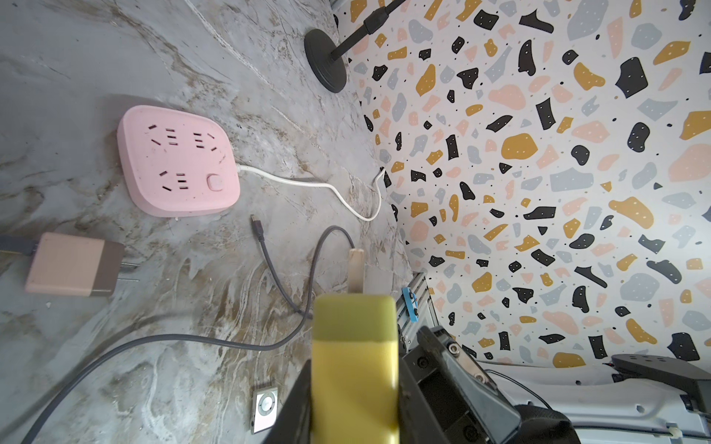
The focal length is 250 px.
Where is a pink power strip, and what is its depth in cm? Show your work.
Position in the image: (179, 165)
Edge pixels: (172, 109), (185, 215)
Size in pixels = sqrt((185 - 172)^2 + (215 - 109)^2) = 107 px
True size: about 10.0 cm
Depth = focal length * true size / size in pixels = 250 * 10.0 / 107 = 23.4 cm
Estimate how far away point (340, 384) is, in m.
0.072
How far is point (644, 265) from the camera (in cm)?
48.4
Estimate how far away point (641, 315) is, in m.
0.505
